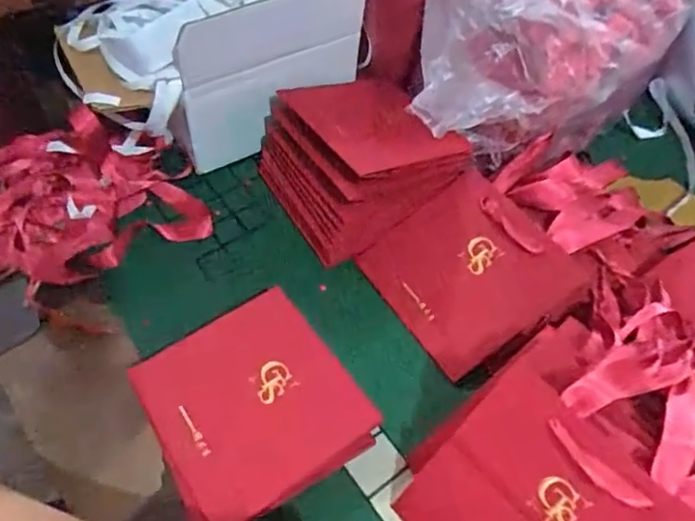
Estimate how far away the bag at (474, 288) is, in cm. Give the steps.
Edge pixels: (440, 370), (587, 256)
Real size ≈ 16.0 cm
Size in pixels = √((587 − 440)² + (370 − 256)²) = 186 px
Focal length ≈ 580 px
Distance from the camera = focal length × real size / size in pixels = 580 × 16.0 / 186 = 49.9 cm
